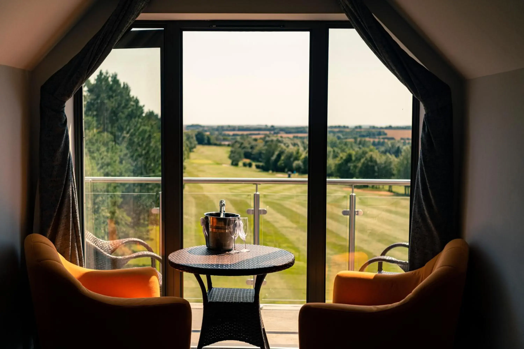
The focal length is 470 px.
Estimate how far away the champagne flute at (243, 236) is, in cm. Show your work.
Edges: (243, 217), (243, 251)
Physical span ≈ 22.8 cm
Apparent span = 251 - 217 = 34 px
Distance from the camera = focal length · physical span / apparent span = 470 · 22.8 / 34 = 315.2 cm
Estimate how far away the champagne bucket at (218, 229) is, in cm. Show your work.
Edges: (218, 212), (218, 252)
Physical span ≈ 25.7 cm
Apparent span = 252 - 212 = 40 px
Distance from the camera = focal length · physical span / apparent span = 470 · 25.7 / 40 = 302.0 cm
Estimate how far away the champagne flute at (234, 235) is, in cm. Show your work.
Edges: (235, 219), (234, 250)
Physical span ≈ 19.6 cm
Apparent span = √((235 - 234)² + (250 - 219)²) = 31 px
Distance from the camera = focal length · physical span / apparent span = 470 · 19.6 / 31 = 297.2 cm
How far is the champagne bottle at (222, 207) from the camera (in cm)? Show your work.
Edges: (222, 199), (222, 217)
Physical span ≈ 11.8 cm
Apparent span = 217 - 199 = 18 px
Distance from the camera = focal length · physical span / apparent span = 470 · 11.8 / 18 = 308.1 cm
